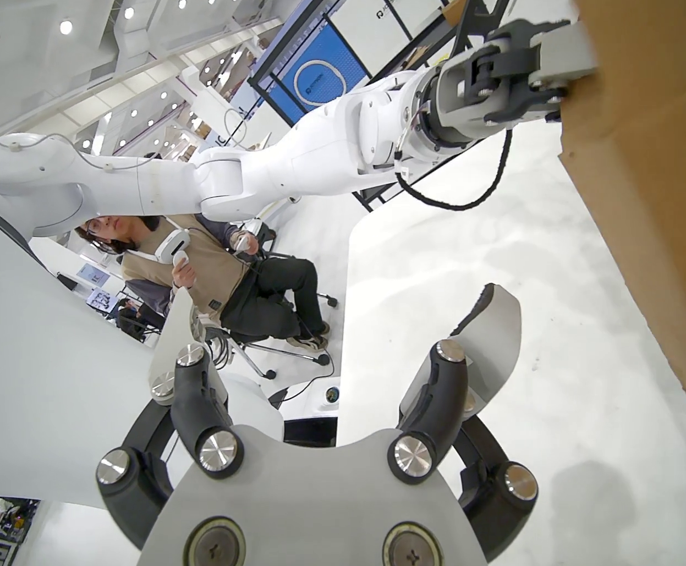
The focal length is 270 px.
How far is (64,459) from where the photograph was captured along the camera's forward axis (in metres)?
0.241

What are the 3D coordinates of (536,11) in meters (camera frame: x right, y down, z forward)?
(1.333, -1.837, 1.624)

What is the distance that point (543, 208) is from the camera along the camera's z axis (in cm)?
32.1

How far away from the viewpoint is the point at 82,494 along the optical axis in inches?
10.32

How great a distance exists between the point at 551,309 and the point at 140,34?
652.5 cm

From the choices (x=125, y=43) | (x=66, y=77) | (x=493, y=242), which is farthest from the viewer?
(x=125, y=43)

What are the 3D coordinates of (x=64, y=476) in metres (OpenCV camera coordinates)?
(-0.299, 0.210, 0.244)

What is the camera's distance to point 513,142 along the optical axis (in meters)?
0.405

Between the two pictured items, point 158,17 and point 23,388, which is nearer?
point 23,388

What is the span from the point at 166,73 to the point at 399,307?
5878 mm

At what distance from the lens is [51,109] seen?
293.6cm

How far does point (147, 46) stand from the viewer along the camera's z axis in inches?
154.64

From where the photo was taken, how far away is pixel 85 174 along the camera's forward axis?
0.331 metres

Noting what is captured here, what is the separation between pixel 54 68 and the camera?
2868mm

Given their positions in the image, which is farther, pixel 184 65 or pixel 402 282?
pixel 184 65

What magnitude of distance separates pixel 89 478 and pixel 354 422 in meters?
0.310

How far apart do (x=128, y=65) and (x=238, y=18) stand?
2243 millimetres

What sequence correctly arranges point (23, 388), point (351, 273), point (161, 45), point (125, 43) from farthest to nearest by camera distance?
point (161, 45), point (125, 43), point (351, 273), point (23, 388)

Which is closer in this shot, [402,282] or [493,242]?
[493,242]

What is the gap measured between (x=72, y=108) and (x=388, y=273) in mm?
5265

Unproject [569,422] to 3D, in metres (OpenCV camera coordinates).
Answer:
(0.181, 0.112, 0.213)

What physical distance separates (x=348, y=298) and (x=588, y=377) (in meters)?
0.349

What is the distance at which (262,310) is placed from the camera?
1.075 meters
